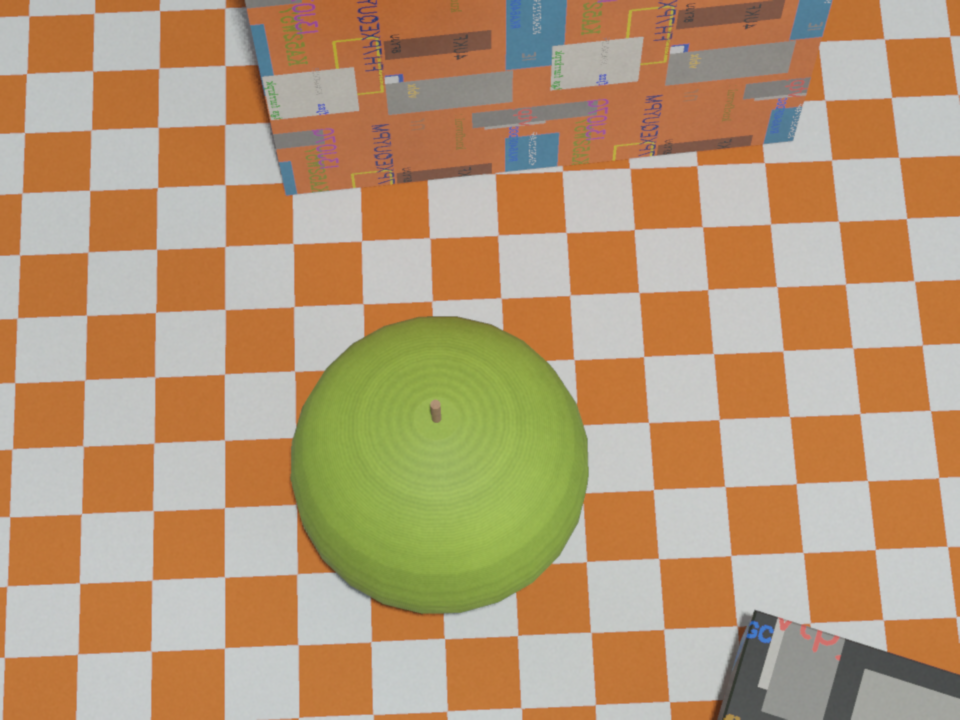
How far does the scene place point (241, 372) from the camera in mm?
625

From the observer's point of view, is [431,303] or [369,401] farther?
[431,303]

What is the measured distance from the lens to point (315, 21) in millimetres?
553

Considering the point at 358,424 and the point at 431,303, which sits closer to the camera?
the point at 358,424

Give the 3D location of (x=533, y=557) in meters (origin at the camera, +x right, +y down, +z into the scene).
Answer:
(0.014, 0.050, 0.555)

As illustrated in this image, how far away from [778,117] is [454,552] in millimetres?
177

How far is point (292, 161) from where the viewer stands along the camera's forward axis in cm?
62.4

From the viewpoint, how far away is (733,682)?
0.556m

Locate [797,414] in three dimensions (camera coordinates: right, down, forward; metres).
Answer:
(0.090, 0.016, 0.619)

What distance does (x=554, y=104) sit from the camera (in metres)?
0.610

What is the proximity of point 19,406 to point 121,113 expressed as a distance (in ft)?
0.318

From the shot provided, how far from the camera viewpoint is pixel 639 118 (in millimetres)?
624

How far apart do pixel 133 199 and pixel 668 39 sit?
17.0 cm

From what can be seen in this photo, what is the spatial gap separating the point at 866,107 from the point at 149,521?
0.246 metres

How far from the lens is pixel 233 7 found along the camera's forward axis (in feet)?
2.194

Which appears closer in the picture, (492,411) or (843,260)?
(492,411)

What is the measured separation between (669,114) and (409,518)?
156 mm

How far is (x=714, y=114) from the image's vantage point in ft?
2.058

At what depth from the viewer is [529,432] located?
1.794ft

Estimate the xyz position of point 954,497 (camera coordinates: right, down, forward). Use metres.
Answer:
(0.133, 0.039, 0.610)

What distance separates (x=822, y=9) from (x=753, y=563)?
153mm
